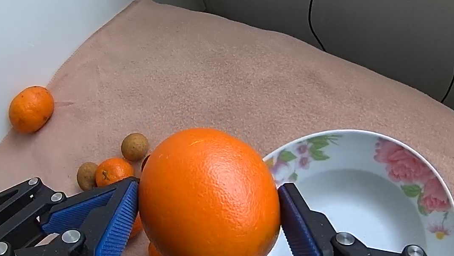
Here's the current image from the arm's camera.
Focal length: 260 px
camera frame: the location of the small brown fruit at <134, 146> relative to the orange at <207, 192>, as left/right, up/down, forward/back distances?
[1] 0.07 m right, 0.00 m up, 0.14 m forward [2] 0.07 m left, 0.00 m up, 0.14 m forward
2
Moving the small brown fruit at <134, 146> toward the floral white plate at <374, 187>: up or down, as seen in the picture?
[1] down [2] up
1
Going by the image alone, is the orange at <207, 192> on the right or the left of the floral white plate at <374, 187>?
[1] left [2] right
1
